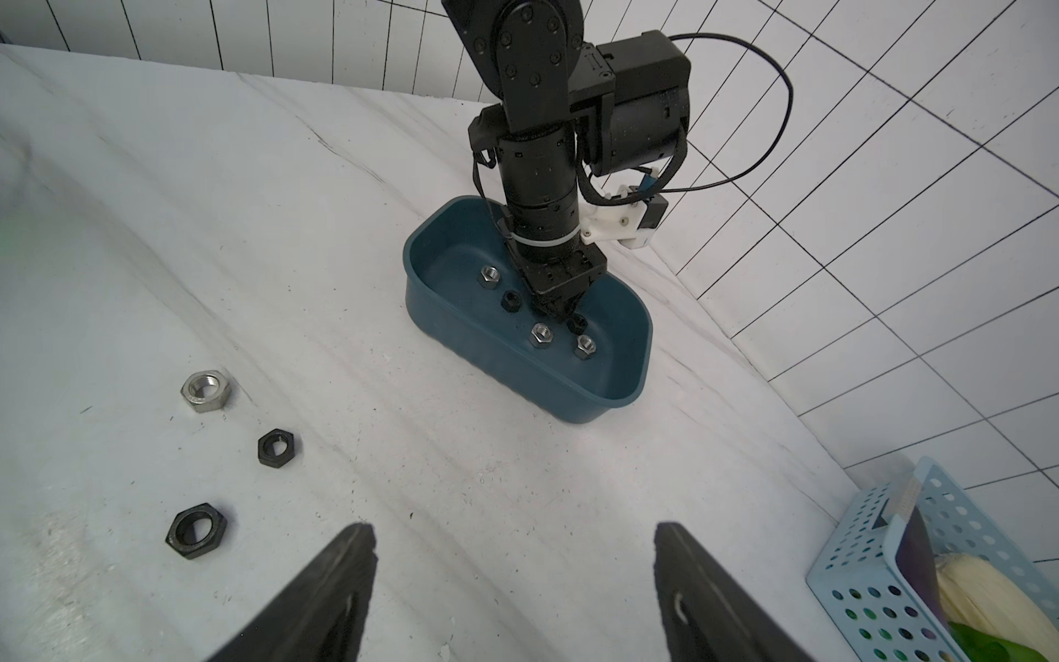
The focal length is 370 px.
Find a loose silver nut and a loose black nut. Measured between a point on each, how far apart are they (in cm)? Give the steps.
Loose silver nut: at (205, 390), depth ~ 26.2 cm
Loose black nut: at (277, 448), depth ~ 25.9 cm
Difference in the image plane ~ 6.5 cm
Depth difference = 26.2 - 25.9 = 0.3 cm
Total distance = sqrt(difference in the image plane**2 + depth difference**2) = sqrt(6.5**2 + 0.3**2) = 6.5 cm
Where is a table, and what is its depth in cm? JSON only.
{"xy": [401, 459], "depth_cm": 28.4}
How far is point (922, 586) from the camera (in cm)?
34.3
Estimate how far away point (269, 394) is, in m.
0.277
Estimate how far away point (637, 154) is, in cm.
25.5
